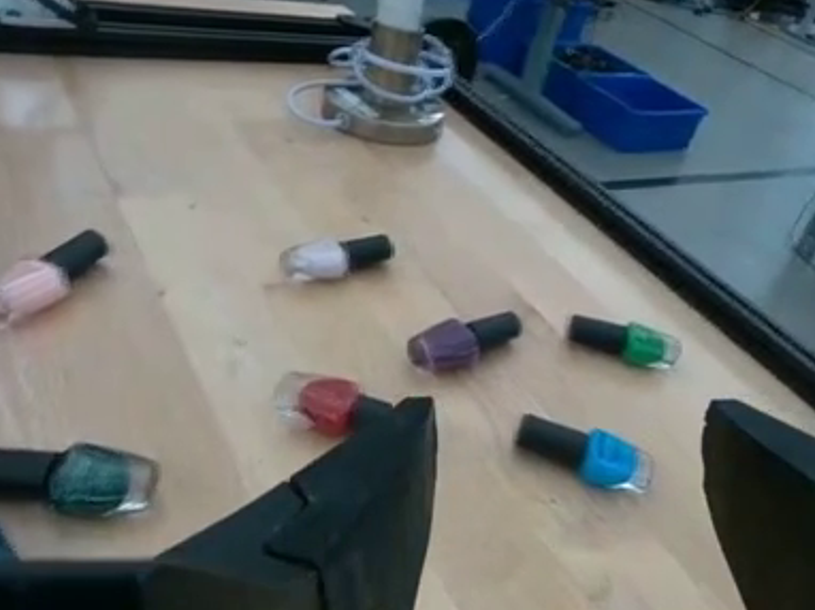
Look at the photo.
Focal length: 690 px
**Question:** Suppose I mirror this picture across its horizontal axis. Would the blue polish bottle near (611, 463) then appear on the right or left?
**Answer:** right

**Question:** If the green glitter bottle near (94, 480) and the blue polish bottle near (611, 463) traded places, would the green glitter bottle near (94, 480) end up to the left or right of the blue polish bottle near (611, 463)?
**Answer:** right

